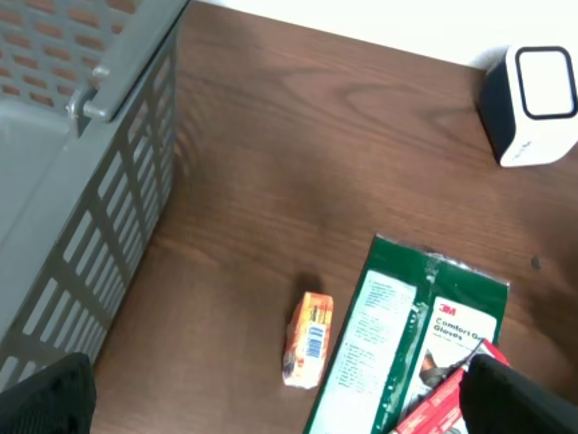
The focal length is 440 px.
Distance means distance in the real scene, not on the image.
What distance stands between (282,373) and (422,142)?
31.7 cm

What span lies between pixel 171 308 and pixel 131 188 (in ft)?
0.556

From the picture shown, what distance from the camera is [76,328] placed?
0.841 feet

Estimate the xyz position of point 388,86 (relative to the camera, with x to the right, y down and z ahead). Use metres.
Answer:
(0.127, -0.167, 0.563)

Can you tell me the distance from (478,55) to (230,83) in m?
0.331

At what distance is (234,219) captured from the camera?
45.3 centimetres

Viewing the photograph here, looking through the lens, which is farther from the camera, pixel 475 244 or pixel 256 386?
pixel 475 244

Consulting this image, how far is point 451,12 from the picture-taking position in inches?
21.14

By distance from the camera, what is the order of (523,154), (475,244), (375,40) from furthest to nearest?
(375,40)
(523,154)
(475,244)

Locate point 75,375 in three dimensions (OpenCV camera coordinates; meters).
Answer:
(-0.045, 0.033, 0.089)

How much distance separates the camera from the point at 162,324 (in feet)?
1.303

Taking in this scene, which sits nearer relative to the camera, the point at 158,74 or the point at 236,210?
the point at 158,74

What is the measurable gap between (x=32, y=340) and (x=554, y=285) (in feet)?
1.614

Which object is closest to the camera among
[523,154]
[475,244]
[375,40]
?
[475,244]

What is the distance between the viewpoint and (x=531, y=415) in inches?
2.84

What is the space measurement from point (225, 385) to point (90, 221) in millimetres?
229

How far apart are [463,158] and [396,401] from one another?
298 mm

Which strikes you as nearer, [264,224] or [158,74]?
[158,74]

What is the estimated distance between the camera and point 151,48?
186 mm

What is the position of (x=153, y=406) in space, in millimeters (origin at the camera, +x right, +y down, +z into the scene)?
(-118, 164, 367)

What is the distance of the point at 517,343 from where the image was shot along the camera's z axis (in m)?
0.440

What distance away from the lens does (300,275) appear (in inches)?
17.21

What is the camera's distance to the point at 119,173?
0.236 meters
